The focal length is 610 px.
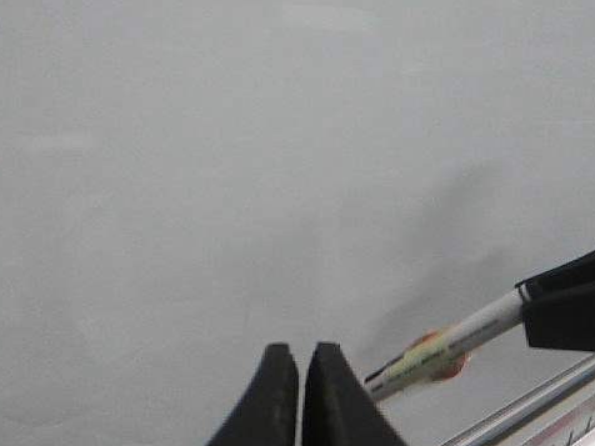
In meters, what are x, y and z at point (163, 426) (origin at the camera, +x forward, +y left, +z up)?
(0.276, 0.059, -0.090)

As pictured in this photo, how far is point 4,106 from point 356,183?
0.540ft

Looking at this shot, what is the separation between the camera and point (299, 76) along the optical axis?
0.850 feet

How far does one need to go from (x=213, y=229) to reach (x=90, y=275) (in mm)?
52

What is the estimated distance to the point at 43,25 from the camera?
191 millimetres

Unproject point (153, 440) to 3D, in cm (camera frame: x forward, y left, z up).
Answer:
(27.5, 6.3, -9.6)

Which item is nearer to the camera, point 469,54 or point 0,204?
point 0,204

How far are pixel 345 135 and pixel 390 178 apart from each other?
4.3cm

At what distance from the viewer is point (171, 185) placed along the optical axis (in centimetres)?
23.8

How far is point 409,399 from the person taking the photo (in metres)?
0.404

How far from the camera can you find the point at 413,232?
345mm

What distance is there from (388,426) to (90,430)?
0.201 meters

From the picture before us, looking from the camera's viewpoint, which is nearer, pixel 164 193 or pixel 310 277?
pixel 164 193

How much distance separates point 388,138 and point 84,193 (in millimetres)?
153

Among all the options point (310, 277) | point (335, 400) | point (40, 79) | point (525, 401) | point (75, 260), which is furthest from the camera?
point (525, 401)

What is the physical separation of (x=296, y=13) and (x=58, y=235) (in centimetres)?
12.6

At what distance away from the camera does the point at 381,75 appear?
28.9 cm

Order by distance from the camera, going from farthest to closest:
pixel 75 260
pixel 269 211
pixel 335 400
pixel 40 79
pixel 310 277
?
pixel 310 277 > pixel 269 211 > pixel 75 260 > pixel 40 79 > pixel 335 400

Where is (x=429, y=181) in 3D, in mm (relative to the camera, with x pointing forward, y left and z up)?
(340, -73, 23)

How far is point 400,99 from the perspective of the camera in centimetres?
30.3

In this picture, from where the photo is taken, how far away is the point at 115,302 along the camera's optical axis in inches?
9.43

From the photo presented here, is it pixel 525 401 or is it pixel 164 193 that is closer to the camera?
pixel 164 193

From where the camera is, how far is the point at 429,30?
0.981 feet
